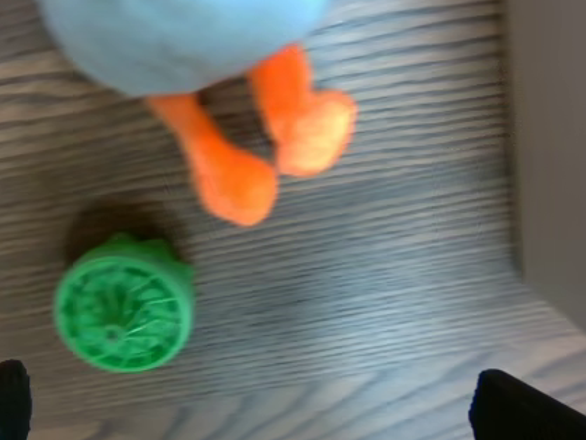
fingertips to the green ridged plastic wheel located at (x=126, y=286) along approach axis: 7 cm
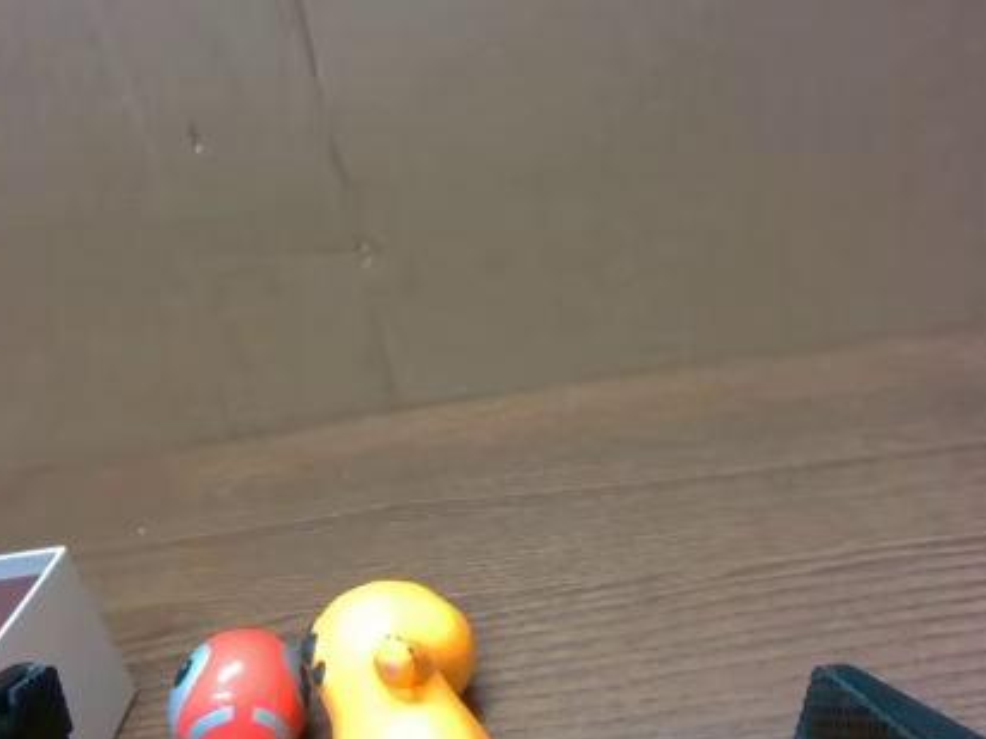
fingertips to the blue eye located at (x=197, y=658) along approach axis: 18 cm
